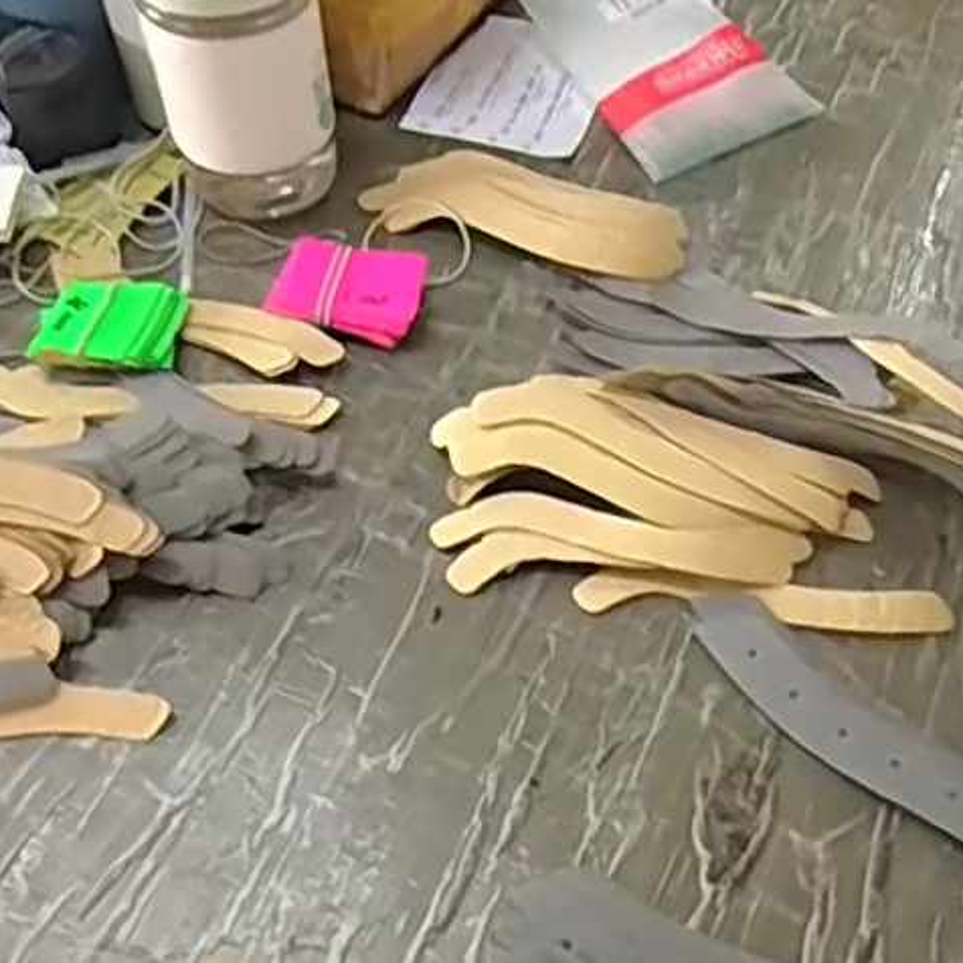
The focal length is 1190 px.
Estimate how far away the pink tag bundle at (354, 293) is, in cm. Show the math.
Edges: (282, 264), (421, 308)
Actual span ≈ 7.1 cm
Span in pixels = √((421 - 282)² + (308 - 264)²) = 146 px
Depth = focal length · actual span / span in pixels = 1190 · 7.1 / 146 = 57.9 cm
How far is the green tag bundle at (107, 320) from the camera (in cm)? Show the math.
Edges: (38, 319), (182, 328)
Actual span ≈ 6.8 cm
Span in pixels = √((182 - 38)² + (328 - 319)²) = 144 px
Depth = focal length · actual span / span in pixels = 1190 · 6.8 / 144 = 56.2 cm
